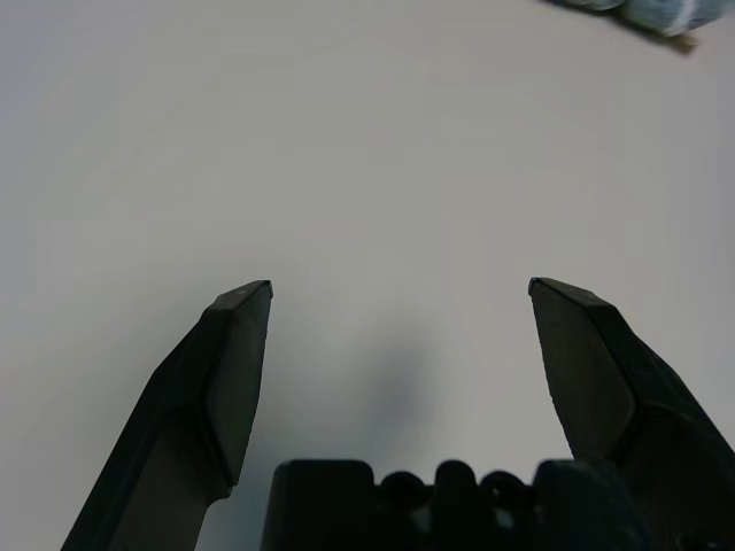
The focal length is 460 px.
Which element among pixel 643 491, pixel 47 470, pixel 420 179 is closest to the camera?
pixel 643 491

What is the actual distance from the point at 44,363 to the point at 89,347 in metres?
0.018

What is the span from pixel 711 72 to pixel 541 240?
20.4 centimetres

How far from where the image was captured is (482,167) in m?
0.264

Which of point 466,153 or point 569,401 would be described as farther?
point 466,153

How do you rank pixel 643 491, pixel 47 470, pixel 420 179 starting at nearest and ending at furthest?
1. pixel 643 491
2. pixel 47 470
3. pixel 420 179

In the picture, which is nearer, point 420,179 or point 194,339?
point 194,339

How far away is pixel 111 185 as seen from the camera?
0.767 ft

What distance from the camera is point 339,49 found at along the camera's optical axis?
29.6 centimetres

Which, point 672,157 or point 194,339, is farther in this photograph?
point 672,157

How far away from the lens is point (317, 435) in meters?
0.189

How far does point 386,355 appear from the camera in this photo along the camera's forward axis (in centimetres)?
20.8

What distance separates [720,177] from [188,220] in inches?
12.32

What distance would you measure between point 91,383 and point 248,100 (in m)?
0.177

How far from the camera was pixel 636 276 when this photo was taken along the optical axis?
24.0 centimetres

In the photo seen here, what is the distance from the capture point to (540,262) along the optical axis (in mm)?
239

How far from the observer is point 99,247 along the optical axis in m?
0.219

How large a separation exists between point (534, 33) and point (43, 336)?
352 millimetres

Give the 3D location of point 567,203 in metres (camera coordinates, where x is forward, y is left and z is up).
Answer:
(0.257, -0.114, 0.042)

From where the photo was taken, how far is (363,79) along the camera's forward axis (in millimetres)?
286

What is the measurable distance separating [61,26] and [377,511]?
34.6 cm

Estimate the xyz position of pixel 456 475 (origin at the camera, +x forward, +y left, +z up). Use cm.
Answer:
(6.2, -1.2, -2.7)

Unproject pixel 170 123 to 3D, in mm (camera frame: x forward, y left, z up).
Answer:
(256, 112, 88)
